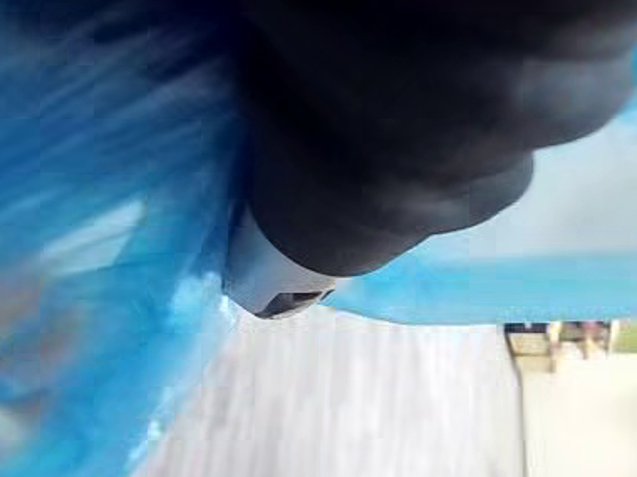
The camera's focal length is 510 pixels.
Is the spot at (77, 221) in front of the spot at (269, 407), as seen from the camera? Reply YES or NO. YES
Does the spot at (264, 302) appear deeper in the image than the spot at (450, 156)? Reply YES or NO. YES
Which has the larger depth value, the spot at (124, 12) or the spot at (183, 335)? The spot at (183, 335) is deeper.
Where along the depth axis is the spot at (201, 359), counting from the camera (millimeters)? 105 mm from the camera.
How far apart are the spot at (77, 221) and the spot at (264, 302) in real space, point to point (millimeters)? About 43 mm apart.
